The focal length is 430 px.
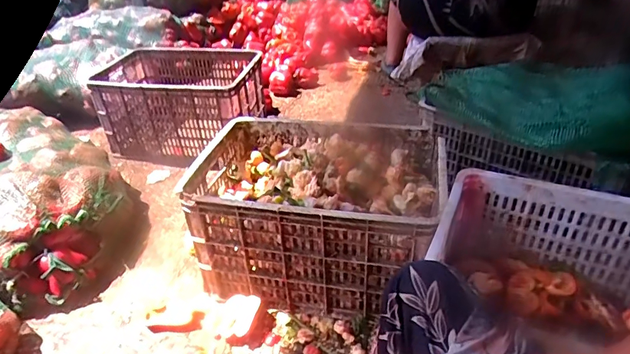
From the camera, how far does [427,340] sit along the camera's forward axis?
0.470m

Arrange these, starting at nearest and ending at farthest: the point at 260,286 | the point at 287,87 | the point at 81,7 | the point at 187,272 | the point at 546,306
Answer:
the point at 546,306, the point at 260,286, the point at 187,272, the point at 287,87, the point at 81,7

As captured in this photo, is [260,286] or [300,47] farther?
[300,47]

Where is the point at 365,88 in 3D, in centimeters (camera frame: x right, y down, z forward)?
(22.8, -39.6, 192.8)

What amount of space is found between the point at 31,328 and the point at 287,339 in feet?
1.839

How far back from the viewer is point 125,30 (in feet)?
6.788

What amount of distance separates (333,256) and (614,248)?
0.521 m

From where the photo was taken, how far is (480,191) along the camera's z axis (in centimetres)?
84.9

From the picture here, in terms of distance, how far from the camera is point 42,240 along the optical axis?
3.162ft

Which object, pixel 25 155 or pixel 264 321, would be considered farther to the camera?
pixel 25 155

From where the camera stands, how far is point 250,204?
790 mm

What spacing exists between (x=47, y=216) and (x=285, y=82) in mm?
1285

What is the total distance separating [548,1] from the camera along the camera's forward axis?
193.3 centimetres

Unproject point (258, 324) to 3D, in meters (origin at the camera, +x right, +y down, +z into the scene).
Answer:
(-0.122, 0.319, 0.929)

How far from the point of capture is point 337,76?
7.331 ft

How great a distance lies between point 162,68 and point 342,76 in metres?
0.897

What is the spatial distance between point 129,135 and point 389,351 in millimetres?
1289

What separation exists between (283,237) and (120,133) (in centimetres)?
95.3

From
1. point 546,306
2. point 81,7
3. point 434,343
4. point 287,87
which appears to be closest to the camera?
point 434,343

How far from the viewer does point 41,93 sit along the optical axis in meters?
1.733

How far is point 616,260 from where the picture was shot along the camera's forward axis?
808mm

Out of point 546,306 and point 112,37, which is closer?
point 546,306

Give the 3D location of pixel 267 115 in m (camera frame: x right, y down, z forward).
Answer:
(-0.194, -0.254, 1.772)
